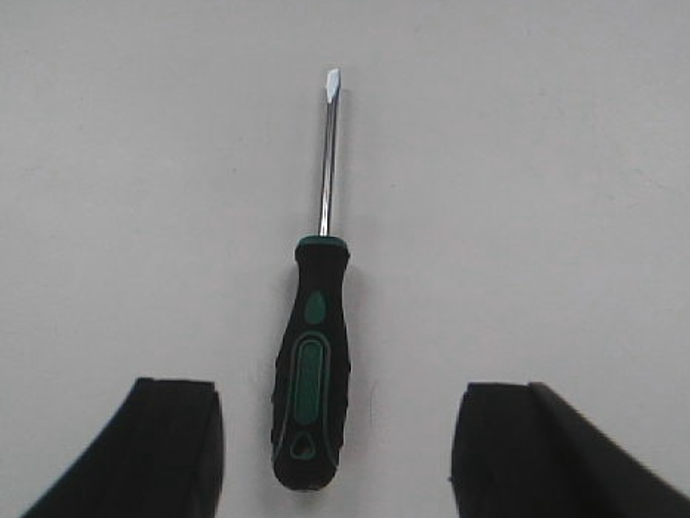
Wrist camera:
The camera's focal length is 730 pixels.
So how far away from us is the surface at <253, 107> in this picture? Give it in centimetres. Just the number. 38.5
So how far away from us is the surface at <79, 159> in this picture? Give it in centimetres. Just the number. 37.8
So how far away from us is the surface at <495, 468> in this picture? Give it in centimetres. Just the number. 9.5
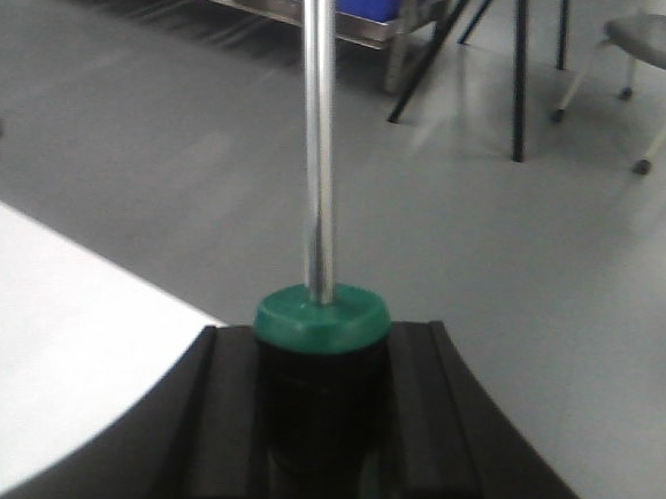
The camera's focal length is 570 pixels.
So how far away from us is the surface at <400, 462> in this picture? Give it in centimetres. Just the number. 7.4
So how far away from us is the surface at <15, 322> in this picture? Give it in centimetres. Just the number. 60.5
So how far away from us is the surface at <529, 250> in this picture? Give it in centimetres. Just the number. 185.7
